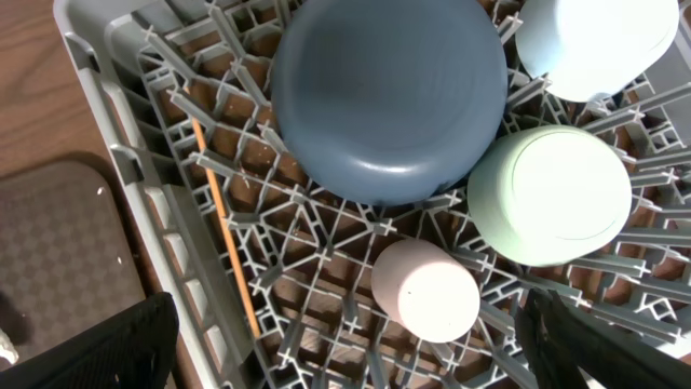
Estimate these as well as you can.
[INFO] the grey rack at (337, 232) forward distance from tips along the gripper's pointing direction: 22.1 cm
[INFO] end effector lateral offset to the grey rack at (337, 232): left by 0.6 cm
